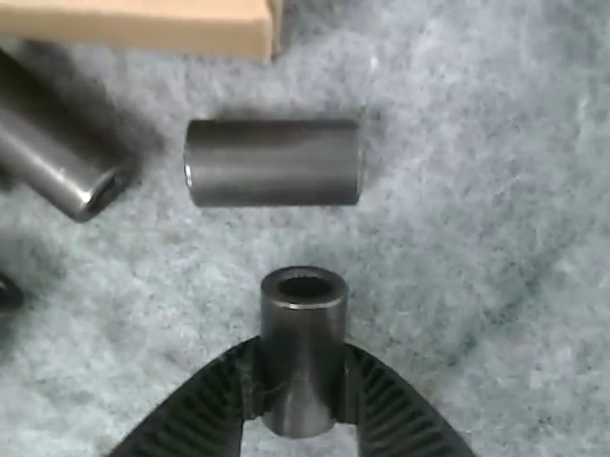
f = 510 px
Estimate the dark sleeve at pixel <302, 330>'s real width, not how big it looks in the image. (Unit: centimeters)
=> Approx. 1.7 cm.
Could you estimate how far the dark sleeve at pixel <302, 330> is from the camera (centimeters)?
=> Approx. 10.3 cm.
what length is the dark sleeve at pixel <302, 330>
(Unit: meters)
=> Approx. 0.038 m.
